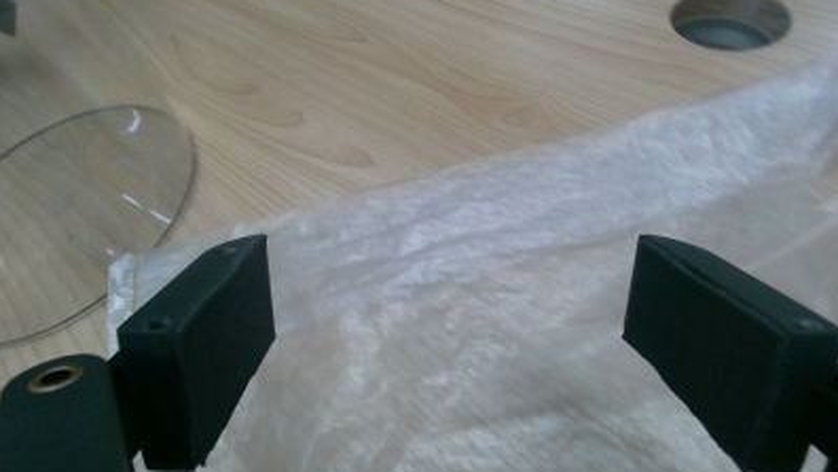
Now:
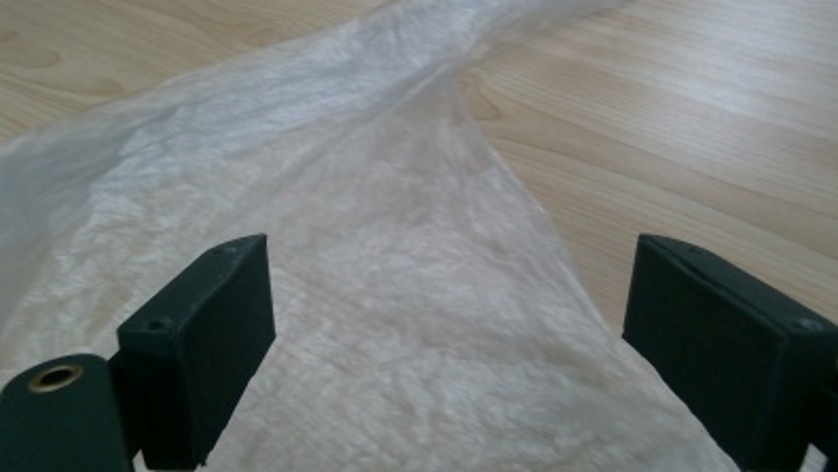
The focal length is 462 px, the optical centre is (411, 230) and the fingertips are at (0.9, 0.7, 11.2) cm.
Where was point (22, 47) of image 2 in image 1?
[265, 103]
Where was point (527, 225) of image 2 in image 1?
out of view
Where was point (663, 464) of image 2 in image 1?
out of view
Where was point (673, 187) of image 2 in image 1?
out of view
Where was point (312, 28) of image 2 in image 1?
[580, 111]
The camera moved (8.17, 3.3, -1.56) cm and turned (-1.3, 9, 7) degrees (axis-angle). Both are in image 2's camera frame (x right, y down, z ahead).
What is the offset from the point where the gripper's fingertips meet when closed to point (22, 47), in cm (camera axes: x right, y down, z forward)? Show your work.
Same point in image 1: (265, 103)
Lens distortion: small
With the camera's turn undone = (265, 103) rotated by (1.3, -9, -7) degrees = (163, 107)
Parallax in x = 163 − 22 = 141 px
Pixels from centre = 163 − 411 = -248 px
Depth = (focal length × move right − pixels from centre × move ahead) / parallax = (462 × 8.17 − (-248) × (-1.56)) / 141 = (3774.54 − 386.88) / 141 = 3387.66 / 141 = 24.0 cm
Right of the camera ≈ -20.4 cm
Down from the camera ≈ -9.6 cm
From the fingertips = (right, down, depth) − fingertips = (-20.4, -9.6, 24.0) − (0.9, 0.7, 11.2) = (-21.3, -10.3, 12.8) cm
If I closed now, would that point be between the fingertips? no
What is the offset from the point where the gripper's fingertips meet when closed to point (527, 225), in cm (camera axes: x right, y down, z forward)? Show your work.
Same point in image 1: out of view, so can't triangulate
Depth by eye ≈ 15.7 cm
Right of the camera = (x − centre x) × depth / focal length = (527 − 411) × 15.7 / 462 = 3.9 cm
Down from the camera = (y − centre y) × depth / focal length = (225 − 230) × 15.7 / 462 = -0.2 cm
From the fingertips = (right, down, depth) − fingertips = (3.9, -0.2, 15.7) − (0.9, 0.7, 11.2) = (3.0, -0.9, 4.5) cm
If I closed now, would that point be between the fingertips? no
